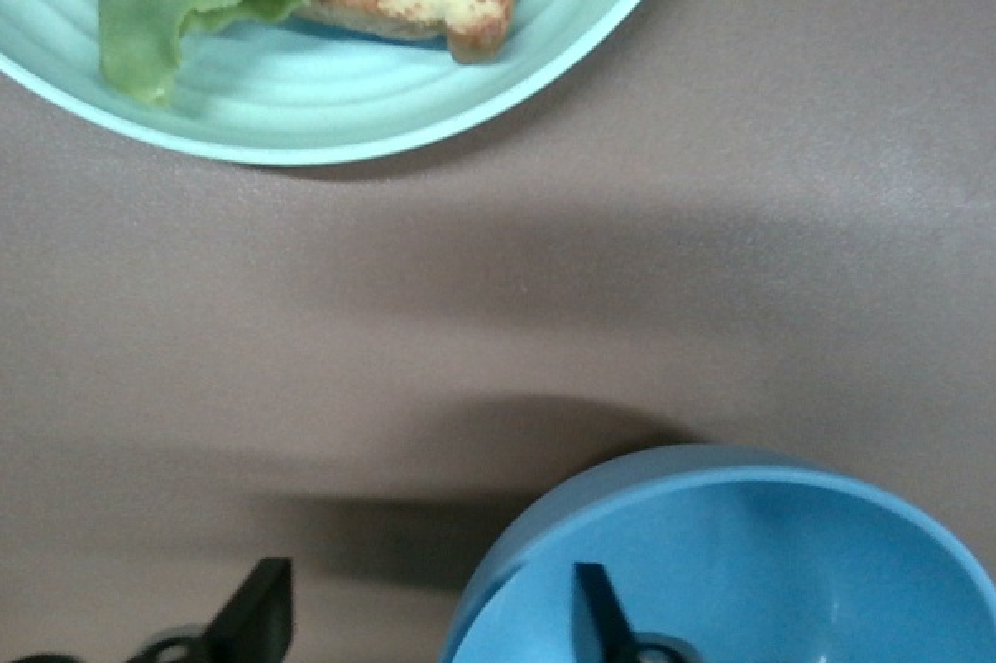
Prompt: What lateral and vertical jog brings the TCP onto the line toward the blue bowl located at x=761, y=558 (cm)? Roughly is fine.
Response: Shift it 10 cm to the right and 0 cm up.

